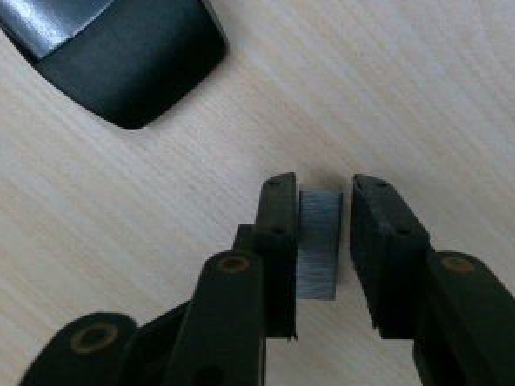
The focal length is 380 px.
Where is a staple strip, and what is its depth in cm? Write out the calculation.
Pixel: (319, 242)
Edges: (315, 298), (321, 192)
Apparent span = sqrt((321 - 315)**2 + (298 - 192)**2) = 106 px
Real span ~ 2.8 cm
Distance = focal length * real span / apparent span = 380 * 2.8 / 106 = 10.0 cm
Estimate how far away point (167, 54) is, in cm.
9.8
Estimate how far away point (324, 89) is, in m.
0.111
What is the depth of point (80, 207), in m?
0.123
